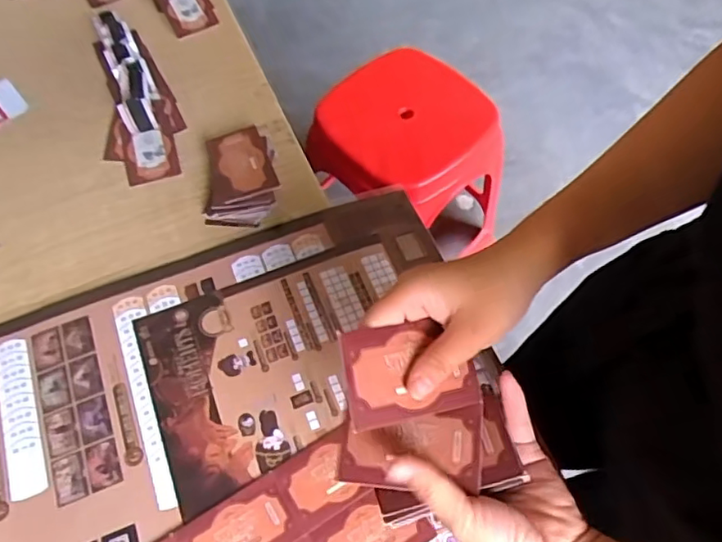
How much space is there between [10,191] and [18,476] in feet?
0.98

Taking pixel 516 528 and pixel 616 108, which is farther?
pixel 616 108

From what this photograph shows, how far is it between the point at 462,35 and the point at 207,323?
164.8 centimetres

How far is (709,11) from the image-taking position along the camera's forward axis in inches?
74.80

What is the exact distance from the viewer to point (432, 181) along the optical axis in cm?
98.6

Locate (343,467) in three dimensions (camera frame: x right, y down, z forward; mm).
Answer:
(-11, 117, 352)

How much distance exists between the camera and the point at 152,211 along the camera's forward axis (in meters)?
0.59

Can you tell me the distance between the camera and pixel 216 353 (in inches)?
20.46

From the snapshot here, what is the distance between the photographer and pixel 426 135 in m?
1.04

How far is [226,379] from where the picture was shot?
50.7 centimetres

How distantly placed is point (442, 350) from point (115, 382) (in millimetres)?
316

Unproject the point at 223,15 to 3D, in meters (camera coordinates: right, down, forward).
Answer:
(-0.174, -0.322, 0.741)

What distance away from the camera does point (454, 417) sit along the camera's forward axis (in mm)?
353

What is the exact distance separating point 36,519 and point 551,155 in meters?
1.56

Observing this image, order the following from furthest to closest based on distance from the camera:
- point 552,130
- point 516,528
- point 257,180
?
point 552,130
point 257,180
point 516,528

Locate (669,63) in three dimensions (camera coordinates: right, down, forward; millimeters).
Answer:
(953, -642, 1822)

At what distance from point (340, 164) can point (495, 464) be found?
2.533ft

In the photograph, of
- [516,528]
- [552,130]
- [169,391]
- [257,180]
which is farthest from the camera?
[552,130]

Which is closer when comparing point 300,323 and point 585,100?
point 300,323

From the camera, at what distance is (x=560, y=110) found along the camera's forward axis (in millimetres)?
1757

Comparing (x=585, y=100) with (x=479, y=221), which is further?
(x=585, y=100)

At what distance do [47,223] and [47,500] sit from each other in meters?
0.27

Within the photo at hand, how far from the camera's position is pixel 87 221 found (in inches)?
23.07
